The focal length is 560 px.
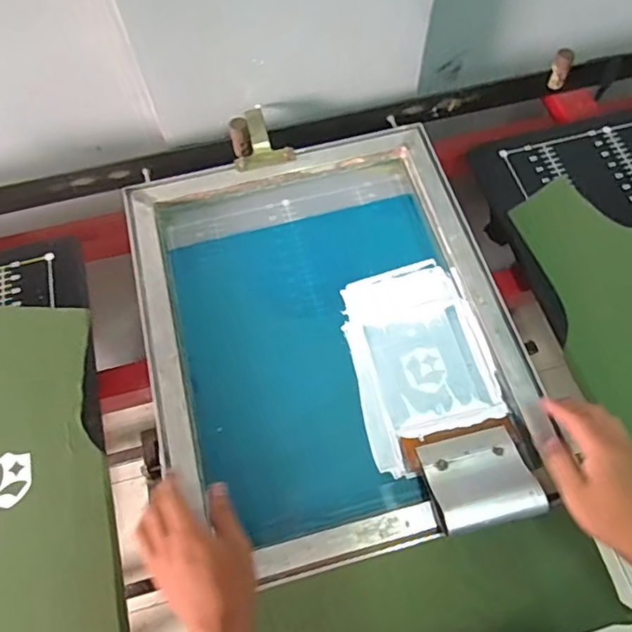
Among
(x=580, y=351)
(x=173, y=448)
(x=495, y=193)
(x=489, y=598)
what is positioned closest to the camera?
(x=489, y=598)

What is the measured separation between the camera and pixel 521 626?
520mm

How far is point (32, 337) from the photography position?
687 mm

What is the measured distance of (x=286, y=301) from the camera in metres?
0.710

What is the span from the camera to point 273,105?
31.35 inches

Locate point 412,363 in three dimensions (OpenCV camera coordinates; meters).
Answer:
(0.114, 0.056, 0.659)

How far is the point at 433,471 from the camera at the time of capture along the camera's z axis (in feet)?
1.885

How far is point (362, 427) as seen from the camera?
2.071 feet

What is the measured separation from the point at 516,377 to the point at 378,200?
0.305m

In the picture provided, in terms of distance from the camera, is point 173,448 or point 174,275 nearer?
point 173,448

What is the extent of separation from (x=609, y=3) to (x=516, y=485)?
141.5 centimetres

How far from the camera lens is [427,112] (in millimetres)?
845

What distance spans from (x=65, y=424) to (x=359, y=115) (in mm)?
583

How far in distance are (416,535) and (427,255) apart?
13.73 inches

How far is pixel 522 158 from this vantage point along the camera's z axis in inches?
31.59

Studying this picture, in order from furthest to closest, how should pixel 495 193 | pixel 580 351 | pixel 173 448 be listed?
pixel 495 193, pixel 580 351, pixel 173 448

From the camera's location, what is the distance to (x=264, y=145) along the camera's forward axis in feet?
2.558

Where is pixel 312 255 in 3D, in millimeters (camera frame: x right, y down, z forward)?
(-5, -80, 728)

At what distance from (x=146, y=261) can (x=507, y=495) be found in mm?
494

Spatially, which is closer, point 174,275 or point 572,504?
point 572,504

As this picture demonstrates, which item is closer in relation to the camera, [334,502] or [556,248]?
[334,502]

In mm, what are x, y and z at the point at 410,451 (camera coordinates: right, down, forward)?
(102, 146, 598)

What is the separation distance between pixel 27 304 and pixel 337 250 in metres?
0.402
